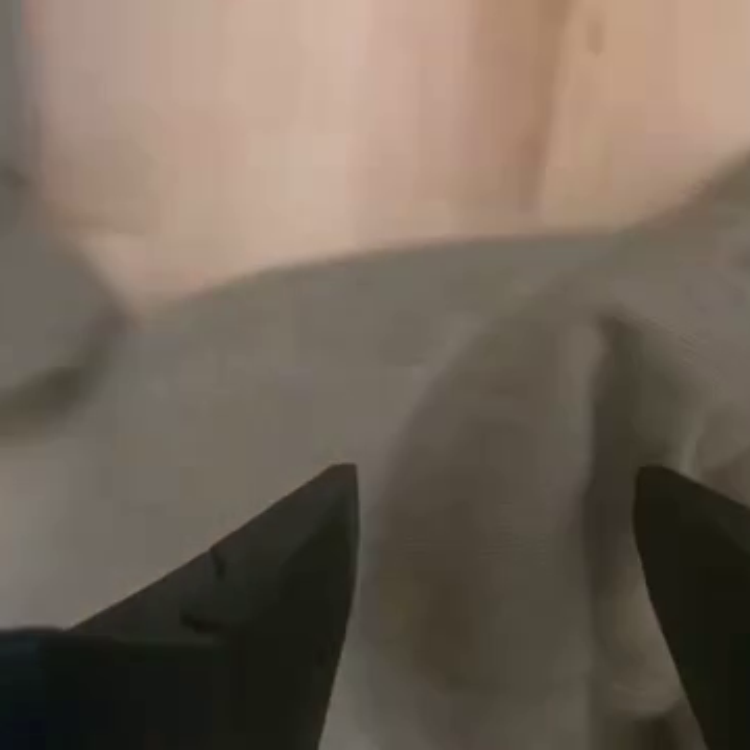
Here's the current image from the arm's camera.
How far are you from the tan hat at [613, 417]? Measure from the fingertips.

36 millimetres.

